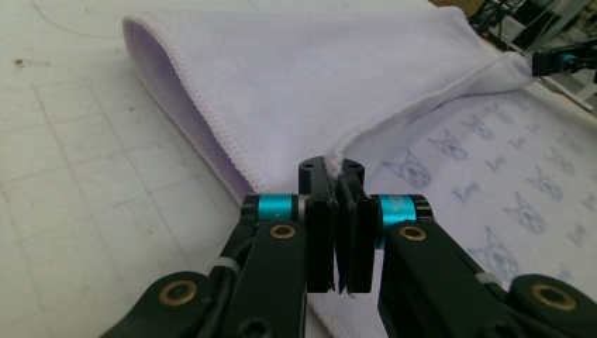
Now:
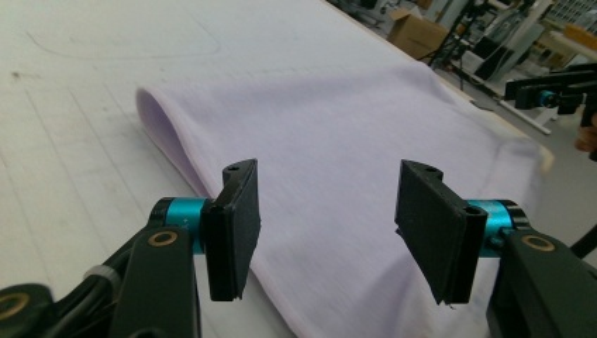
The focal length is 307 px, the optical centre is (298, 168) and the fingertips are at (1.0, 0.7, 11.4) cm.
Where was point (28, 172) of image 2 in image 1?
[37, 208]
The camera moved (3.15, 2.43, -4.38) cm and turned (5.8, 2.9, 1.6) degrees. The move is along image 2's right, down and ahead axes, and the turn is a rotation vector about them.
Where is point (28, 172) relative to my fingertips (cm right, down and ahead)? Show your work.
Same point in image 1: (37, 208)
Lens distortion: small
Corrected for the turn = (37, 208) rotated by (-5.8, -2.9, -1.6) degrees = (5, 251)
Disparity in y = 251 - 172 = 79 px
Pixels from centre = 251 - 168 = 83 px
Depth = (focal length * move down - pixels from centre * move ahead) / disparity = (307 * 2.43 - 83 * (-4.38)) / 79 = (746.01 - (-363.54)) / 79 = 1109.55 / 79 = 14.0 cm
Right of the camera ~ -12.5 cm
Down from the camera ~ 0.2 cm
From the fingertips = (right, down, depth) - fingertips = (-12.5, 0.2, 14.0) - (1.0, 0.7, 11.4) = (-13.5, -0.5, 2.6) cm
Between the fingers? no
